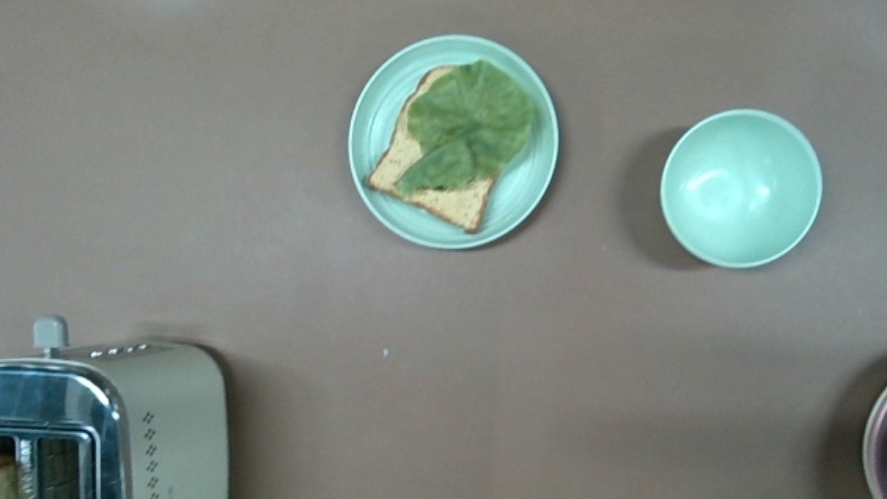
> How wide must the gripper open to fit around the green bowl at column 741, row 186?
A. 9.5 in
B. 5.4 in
B
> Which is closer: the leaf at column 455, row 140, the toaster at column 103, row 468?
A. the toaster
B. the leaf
A
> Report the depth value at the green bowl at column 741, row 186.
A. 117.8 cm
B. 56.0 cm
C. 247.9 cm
B
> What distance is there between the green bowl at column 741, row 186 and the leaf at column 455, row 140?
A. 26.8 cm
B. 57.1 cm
A
